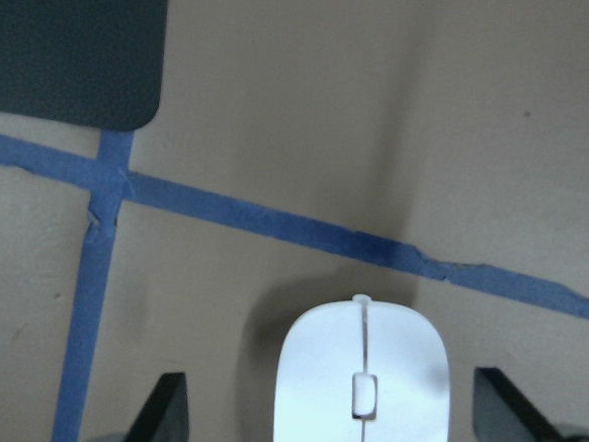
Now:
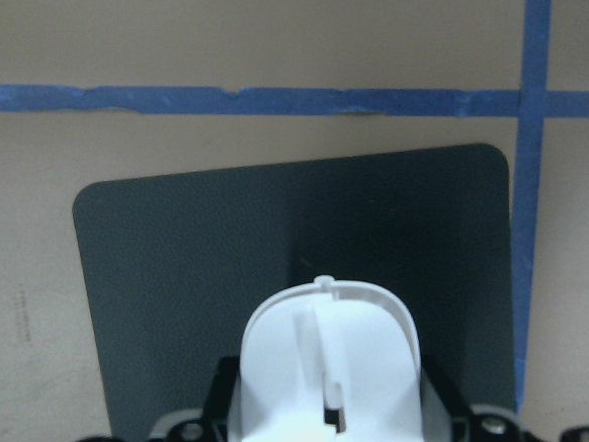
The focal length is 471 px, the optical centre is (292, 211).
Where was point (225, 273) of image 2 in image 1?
out of view
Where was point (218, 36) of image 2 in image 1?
out of view
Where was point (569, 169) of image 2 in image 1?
out of view
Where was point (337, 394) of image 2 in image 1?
out of view
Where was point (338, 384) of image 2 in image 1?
out of view
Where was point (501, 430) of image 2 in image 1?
on the gripper
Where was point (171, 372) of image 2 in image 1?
out of view
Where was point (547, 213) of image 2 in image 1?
out of view
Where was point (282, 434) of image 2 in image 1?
out of view
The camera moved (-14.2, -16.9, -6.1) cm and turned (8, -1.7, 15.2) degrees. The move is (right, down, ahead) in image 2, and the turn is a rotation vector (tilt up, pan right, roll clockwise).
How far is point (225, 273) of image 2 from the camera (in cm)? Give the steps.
Match in image 1: out of view, so can't triangulate
Depth: about 17.9 cm
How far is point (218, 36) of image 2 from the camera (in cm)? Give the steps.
Match in image 1: out of view, so can't triangulate
Depth: about 16.7 cm
